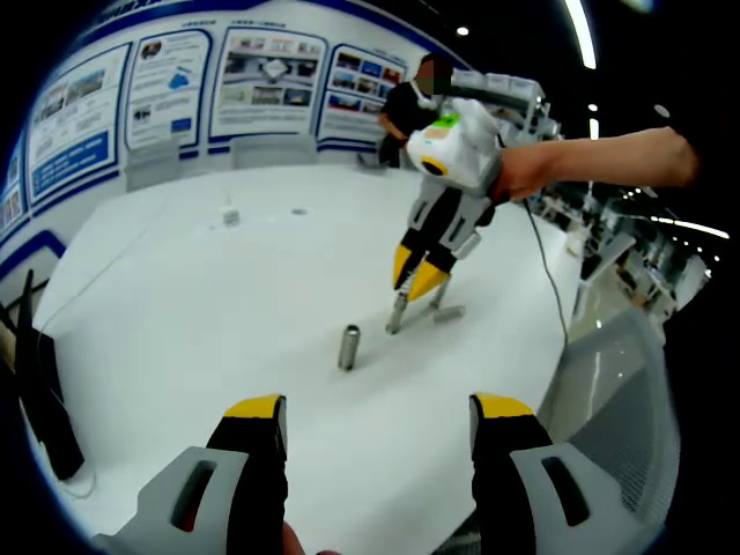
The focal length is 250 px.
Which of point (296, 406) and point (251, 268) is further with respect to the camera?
point (251, 268)

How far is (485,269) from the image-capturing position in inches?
19.62

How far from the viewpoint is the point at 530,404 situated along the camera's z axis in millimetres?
234

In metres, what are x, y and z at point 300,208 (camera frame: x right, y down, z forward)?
(-0.184, -0.186, 0.572)

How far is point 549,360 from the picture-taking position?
0.989 feet

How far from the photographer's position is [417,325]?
0.319m

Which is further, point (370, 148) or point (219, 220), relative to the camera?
point (370, 148)

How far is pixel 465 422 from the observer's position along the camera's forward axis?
21.2 centimetres

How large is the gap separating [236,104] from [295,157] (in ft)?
3.808

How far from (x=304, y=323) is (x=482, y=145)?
0.264 meters

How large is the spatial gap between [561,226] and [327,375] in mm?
5821

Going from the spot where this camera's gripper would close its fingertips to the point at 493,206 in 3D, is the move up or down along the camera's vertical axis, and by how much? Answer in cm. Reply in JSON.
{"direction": "up", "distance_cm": 13.3}

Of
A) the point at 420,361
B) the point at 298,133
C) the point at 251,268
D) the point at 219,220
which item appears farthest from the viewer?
the point at 298,133

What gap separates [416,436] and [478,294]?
0.289m

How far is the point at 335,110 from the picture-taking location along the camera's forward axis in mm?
1934

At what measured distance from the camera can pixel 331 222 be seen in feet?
1.754

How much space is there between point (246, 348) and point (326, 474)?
0.507 ft

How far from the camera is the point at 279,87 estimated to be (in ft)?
4.820

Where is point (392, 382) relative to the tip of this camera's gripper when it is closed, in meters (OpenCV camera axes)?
(0.016, 0.045, 0.126)

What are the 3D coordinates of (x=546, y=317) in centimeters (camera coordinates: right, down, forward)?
(34.2, 6.8, 39.8)

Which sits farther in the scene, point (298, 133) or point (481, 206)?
point (298, 133)

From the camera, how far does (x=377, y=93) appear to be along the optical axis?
203.8 cm

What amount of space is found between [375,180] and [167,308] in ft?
3.046

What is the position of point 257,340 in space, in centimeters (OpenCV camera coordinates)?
(-13.0, 6.4, 24.7)

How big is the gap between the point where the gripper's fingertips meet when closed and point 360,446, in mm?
106

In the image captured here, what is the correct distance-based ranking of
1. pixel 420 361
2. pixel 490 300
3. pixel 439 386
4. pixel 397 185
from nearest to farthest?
pixel 439 386 → pixel 420 361 → pixel 490 300 → pixel 397 185

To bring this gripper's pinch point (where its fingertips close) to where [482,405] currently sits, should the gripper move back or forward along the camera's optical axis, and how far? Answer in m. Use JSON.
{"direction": "back", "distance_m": 0.026}
